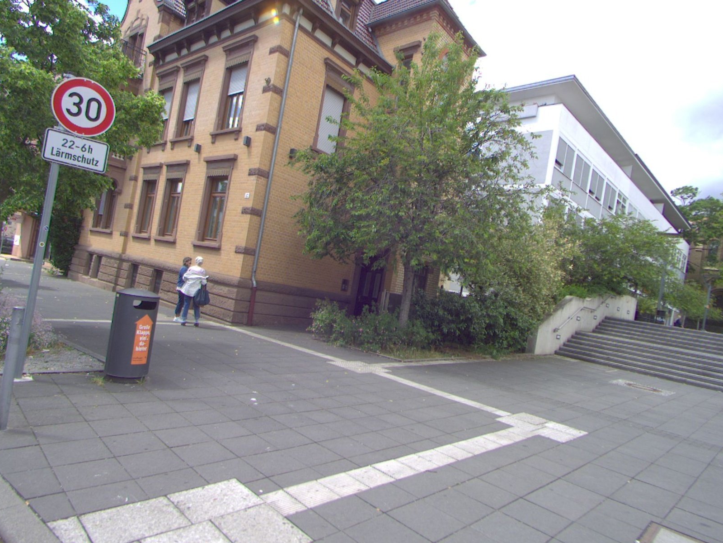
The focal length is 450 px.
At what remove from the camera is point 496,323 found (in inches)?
482

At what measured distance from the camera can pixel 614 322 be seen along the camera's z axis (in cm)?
1832

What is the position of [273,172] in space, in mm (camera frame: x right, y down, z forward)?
(-2523, -2705, 12726)

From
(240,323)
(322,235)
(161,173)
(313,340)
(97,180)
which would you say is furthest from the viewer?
(161,173)

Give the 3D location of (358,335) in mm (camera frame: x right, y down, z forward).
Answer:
(-82, 1517, 11040)

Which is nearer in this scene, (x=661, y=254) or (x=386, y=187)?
(x=386, y=187)

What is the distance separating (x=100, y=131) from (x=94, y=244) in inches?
670

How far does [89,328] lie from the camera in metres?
8.44

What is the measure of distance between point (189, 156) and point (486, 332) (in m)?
11.1

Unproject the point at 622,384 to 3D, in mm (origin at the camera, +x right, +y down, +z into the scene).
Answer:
(6338, 2644, 10919)

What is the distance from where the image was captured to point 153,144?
8.83 metres

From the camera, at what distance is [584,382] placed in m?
10.2

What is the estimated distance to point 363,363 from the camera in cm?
873

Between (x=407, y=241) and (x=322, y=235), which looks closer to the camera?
(x=407, y=241)

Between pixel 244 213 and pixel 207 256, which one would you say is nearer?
pixel 244 213

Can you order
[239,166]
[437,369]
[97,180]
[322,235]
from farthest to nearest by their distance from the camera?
[239,166] > [322,235] > [437,369] > [97,180]

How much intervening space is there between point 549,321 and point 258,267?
9.47m

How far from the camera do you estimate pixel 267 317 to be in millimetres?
12965

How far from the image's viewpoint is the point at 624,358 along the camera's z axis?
14588 millimetres

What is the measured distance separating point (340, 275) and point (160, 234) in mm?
6591

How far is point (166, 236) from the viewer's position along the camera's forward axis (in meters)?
15.7

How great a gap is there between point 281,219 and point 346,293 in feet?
12.5

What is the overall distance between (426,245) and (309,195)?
421cm
